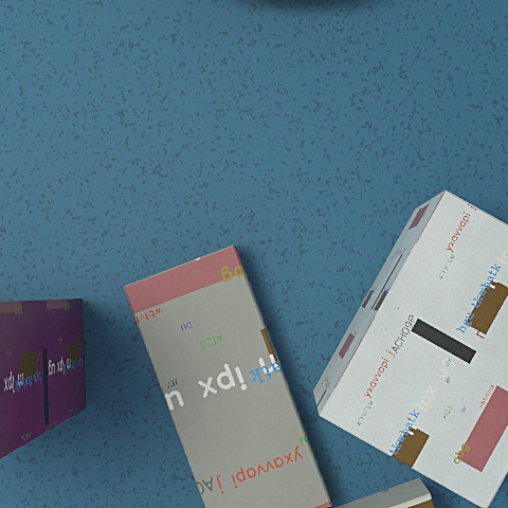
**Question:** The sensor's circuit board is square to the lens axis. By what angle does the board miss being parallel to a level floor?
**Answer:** Around 3°.

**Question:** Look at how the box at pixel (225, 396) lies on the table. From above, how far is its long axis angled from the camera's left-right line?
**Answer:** Around 69°.

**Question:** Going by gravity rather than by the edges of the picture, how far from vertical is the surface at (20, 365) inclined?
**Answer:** Around 0°.

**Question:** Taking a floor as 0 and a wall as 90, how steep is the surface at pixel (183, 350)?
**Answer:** Around 0°.

